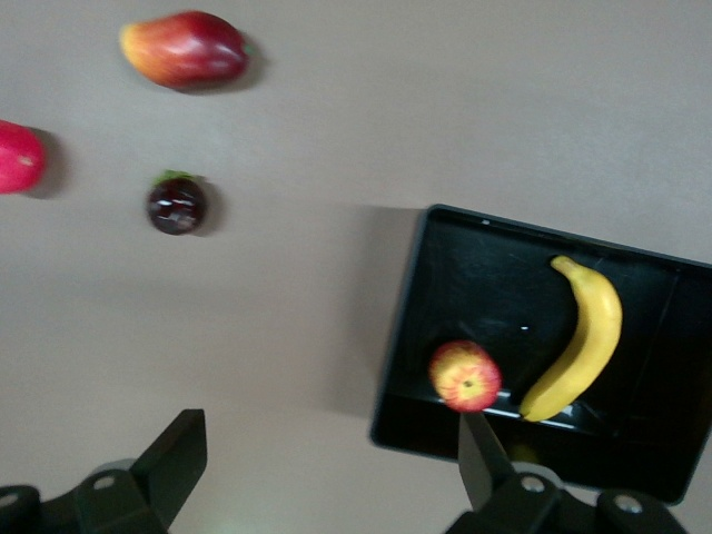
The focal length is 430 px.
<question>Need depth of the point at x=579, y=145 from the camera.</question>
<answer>0.455 m.</answer>
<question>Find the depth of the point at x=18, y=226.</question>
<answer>0.489 m.</answer>
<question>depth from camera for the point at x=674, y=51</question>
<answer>0.436 m.</answer>
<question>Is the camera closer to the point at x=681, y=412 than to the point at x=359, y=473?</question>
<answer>Yes.</answer>
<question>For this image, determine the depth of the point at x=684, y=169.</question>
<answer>0.458 m.</answer>
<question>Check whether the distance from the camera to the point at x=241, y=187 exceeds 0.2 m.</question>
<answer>Yes.</answer>
